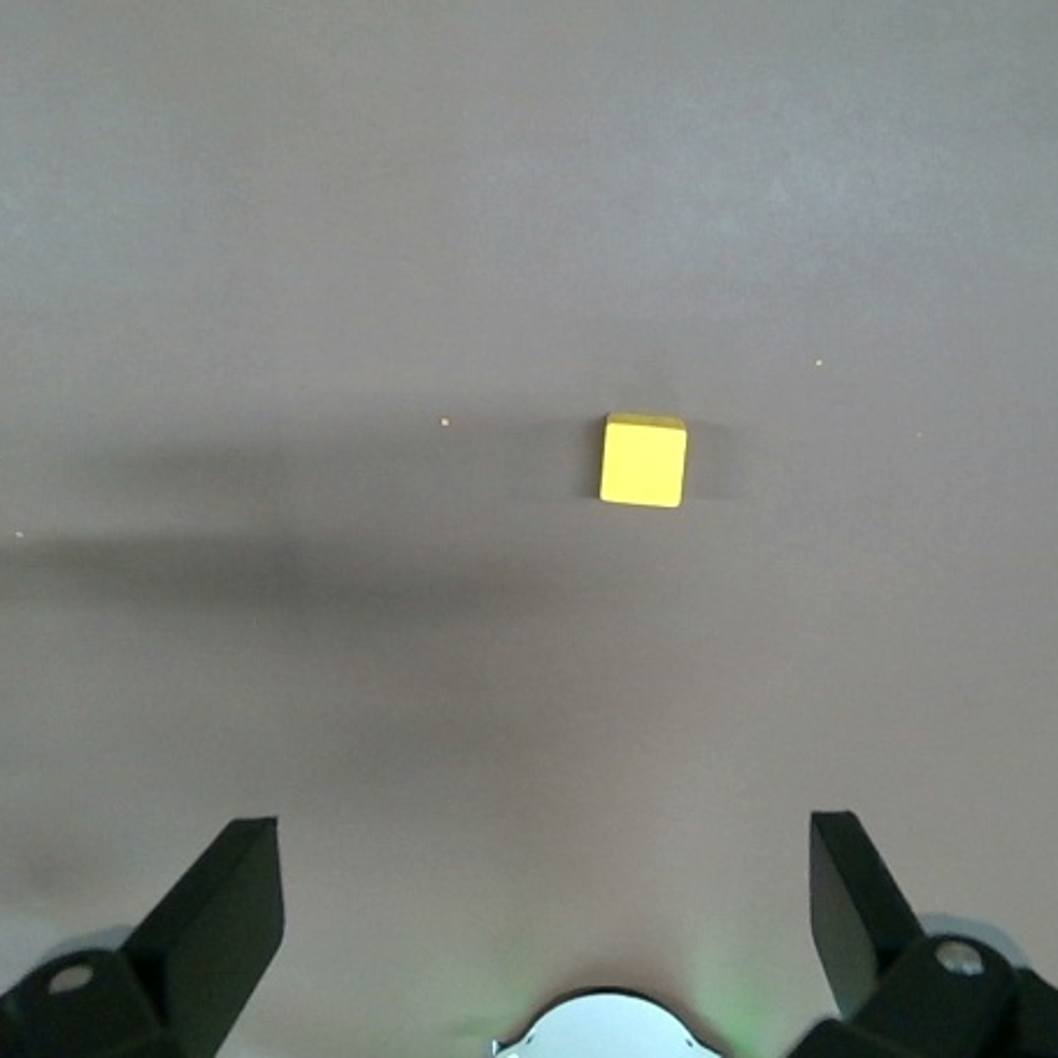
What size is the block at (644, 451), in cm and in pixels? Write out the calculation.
Physical size ≈ 5.3 cm
Edge pixels: (640, 503), (647, 417)
Apparent size = √((647 - 640)² + (503 - 417)²) = 86 px
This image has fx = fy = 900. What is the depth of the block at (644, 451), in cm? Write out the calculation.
Distance from the camera = focal length × physical size / apparent size = 900 × 5.3 / 86 = 55.5 cm
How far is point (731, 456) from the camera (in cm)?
59.9
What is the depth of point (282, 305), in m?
0.58
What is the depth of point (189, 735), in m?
0.67
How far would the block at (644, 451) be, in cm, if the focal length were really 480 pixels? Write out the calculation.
Distance from the camera = focal length × physical size / apparent size = 480 × 5.3 / 86 = 29.6 cm
